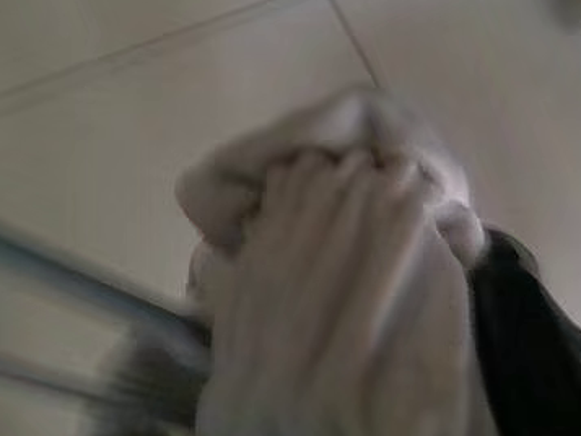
cloth (x, y):
<339, 365>
